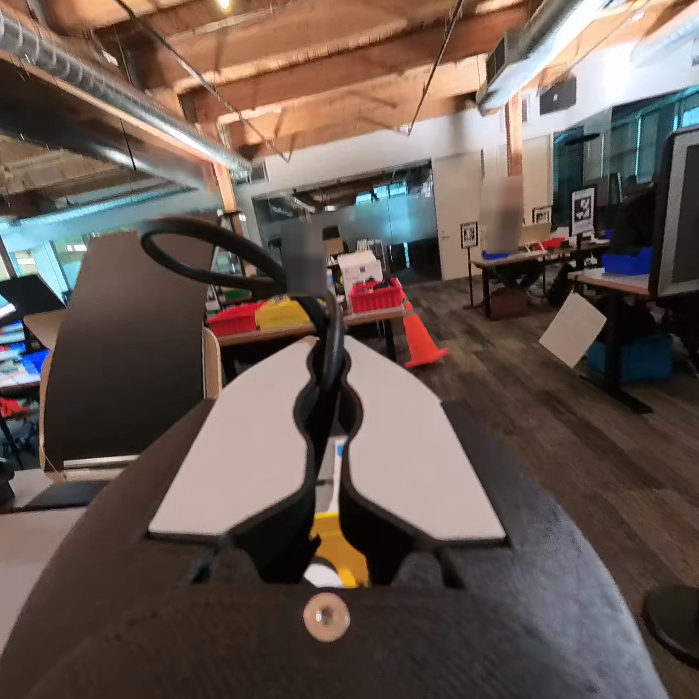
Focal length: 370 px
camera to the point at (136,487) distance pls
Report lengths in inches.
2.7 in.
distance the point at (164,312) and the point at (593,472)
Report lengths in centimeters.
182.6 cm.
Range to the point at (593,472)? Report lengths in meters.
1.655 m.
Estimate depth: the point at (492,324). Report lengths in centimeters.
422.8 cm.
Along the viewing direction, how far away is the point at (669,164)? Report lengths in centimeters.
74.4 cm.
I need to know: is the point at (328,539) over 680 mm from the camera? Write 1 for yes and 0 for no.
0
